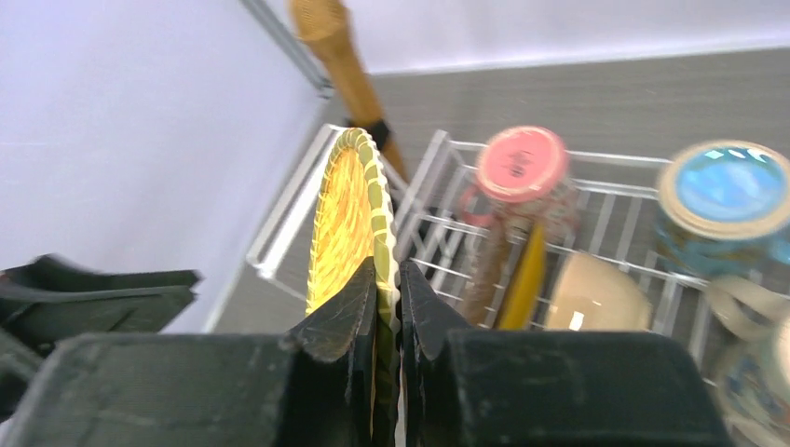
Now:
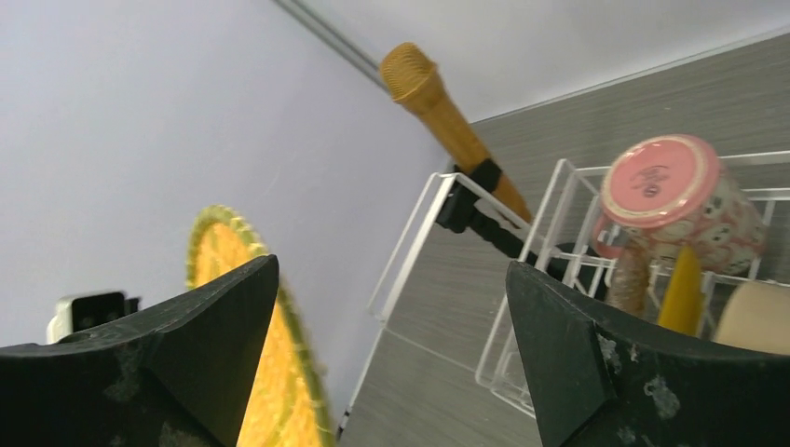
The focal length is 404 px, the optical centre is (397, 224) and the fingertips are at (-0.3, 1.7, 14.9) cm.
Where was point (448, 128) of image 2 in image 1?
[350, 81]
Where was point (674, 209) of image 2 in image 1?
[533, 189]
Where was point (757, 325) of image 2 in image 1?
[583, 288]
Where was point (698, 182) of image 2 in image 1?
[553, 170]
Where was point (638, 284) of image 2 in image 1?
[499, 249]
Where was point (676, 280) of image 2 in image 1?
[531, 249]
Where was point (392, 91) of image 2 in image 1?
[301, 31]
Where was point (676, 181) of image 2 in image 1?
[537, 166]
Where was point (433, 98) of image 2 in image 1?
[340, 48]
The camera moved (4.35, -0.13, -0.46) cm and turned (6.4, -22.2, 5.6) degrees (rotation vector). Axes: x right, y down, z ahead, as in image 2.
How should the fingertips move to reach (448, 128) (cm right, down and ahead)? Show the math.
Match in image 1: (350, 81)
Lens distortion: small
With the camera's turn undone = (350, 81) rotated by (-6.4, 22.2, -5.6) degrees = (497, 125)
Disparity in x = 497 - 448 = 49 px
Pixels from centre = 497 - 397 = 100 px
Depth = (focal length * move right - pixels from centre * move ahead) / disparity = (404 * 4.35 - 100 * (-0.46)) / 49 = (1757.4 - (-46)) / 49 = 1803.4 / 49 = 36.8 cm
Right of the camera = (x - centre x) * depth / focal length = (448 - 397) * 36.8 / 404 = 4.6 cm
Down from the camera = (y - centre y) * depth / focal length = (128 - 224) * 36.8 / 404 = -8.7 cm
From the fingertips = (right, down, depth) - fingertips = (4.6, -8.7, 36.8) - (-0.3, 1.7, 14.9) = (4.9, -10.4, 21.9) cm
Would the fingertips close on that exact spot? no
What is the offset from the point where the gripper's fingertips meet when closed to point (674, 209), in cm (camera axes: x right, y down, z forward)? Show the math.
Match in image 1: (533, 189)
Lens distortion: small
With the camera's turn undone = (533, 189) rotated by (-6.4, 22.2, -5.6) degrees = (741, 206)
Disparity in x = 741 - 674 = 67 px
Pixels from centre = 741 - 397 = 344 px
Depth = (focal length * move right - pixels from centre * move ahead) / disparity = (404 * 4.35 - 344 * (-0.46)) / 67 = (1757.4 - (-158.24)) / 67 = 1915.64 / 67 = 28.6 cm
Right of the camera ≈ 19.9 cm
Down from the camera ≈ -1.1 cm
From the fingertips = (right, down, depth) - fingertips = (19.9, -1.1, 28.6) - (-0.3, 1.7, 14.9) = (20.2, -2.8, 13.7) cm
Would the fingertips close on that exact spot? no
